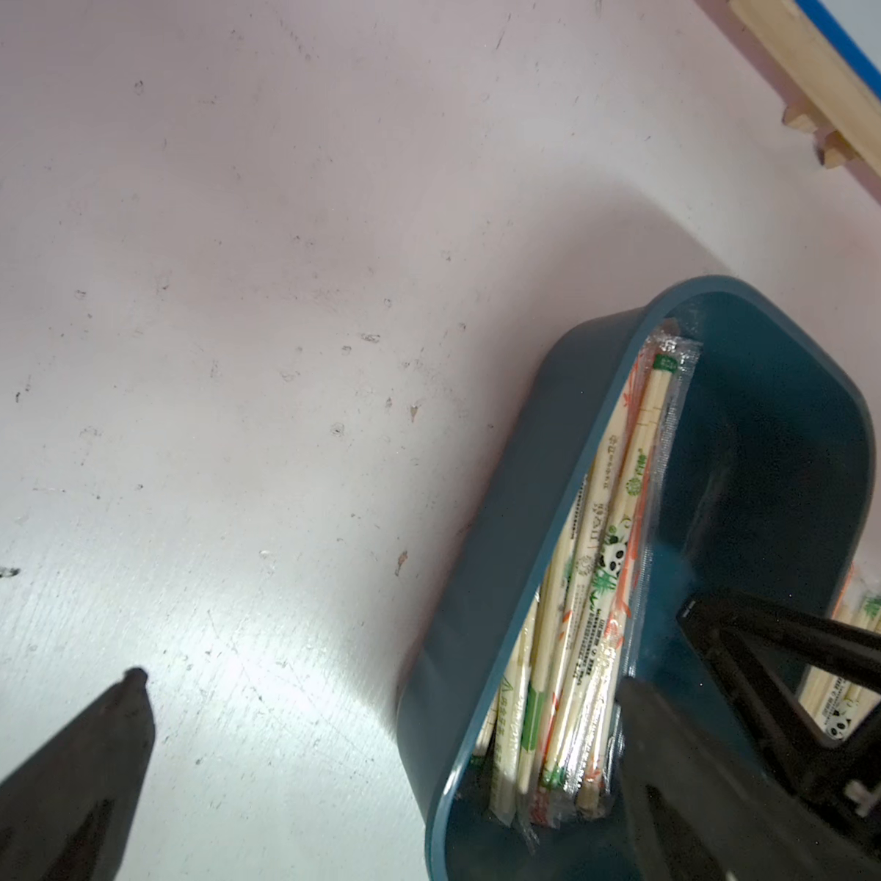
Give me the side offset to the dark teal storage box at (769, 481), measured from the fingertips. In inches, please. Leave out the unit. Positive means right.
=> 8.3
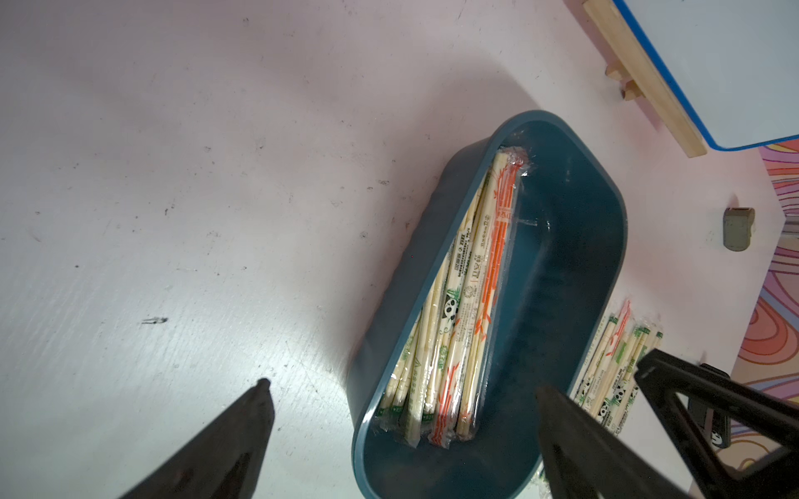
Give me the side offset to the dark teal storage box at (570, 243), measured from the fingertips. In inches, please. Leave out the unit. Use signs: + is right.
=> 6.3
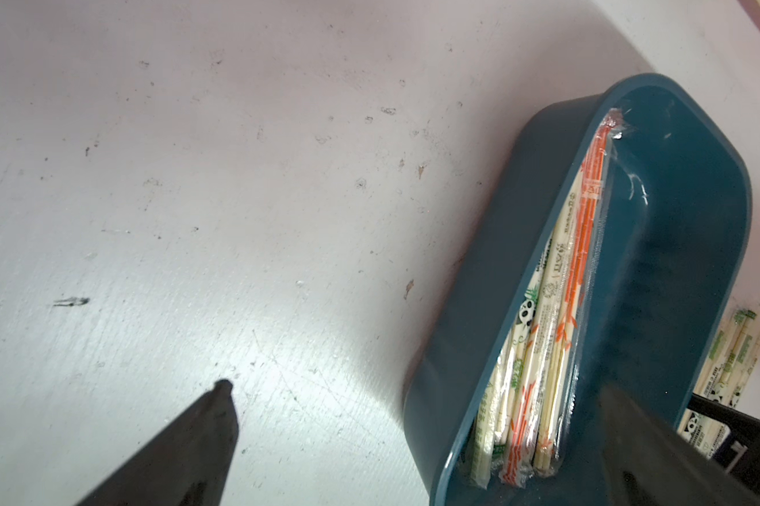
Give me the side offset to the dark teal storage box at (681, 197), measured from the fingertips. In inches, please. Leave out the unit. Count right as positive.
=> 7.3
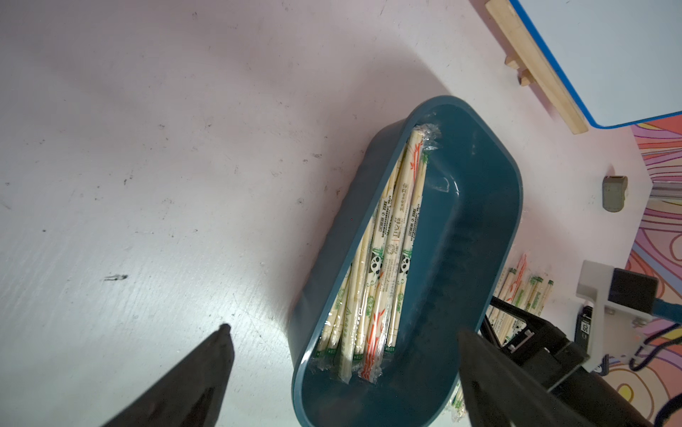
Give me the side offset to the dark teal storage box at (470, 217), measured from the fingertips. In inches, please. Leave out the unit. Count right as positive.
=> 5.6
